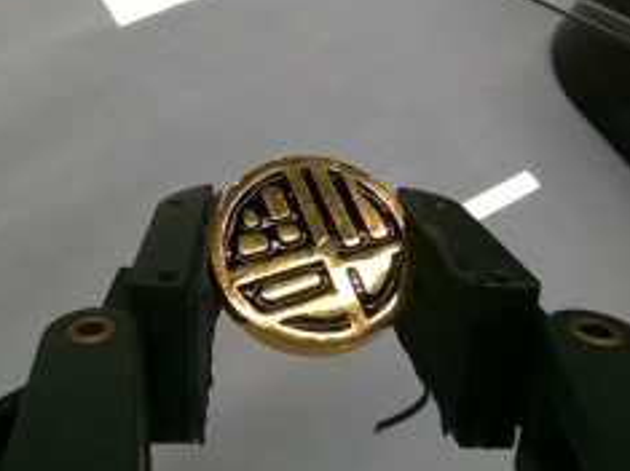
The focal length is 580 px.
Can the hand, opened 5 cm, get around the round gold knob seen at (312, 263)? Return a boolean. true
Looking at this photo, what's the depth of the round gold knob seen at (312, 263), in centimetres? 8.1 cm
